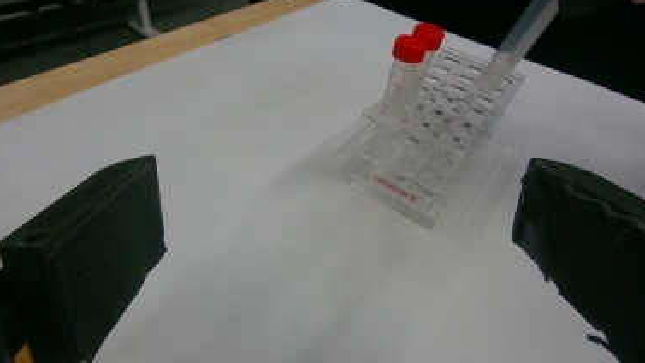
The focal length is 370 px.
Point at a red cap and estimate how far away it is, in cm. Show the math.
Location: (409, 45)
Endpoints: (396, 44), (425, 53)
Span in pixels = sqrt((425 - 396)^2 + (53 - 44)^2) = 30 px
True span ≈ 2.0 cm
Distance = focal length * true span / span in pixels = 370 * 2.0 / 30 = 24.7 cm
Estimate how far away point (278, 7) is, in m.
0.633
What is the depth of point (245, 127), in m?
0.359
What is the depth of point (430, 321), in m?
0.233
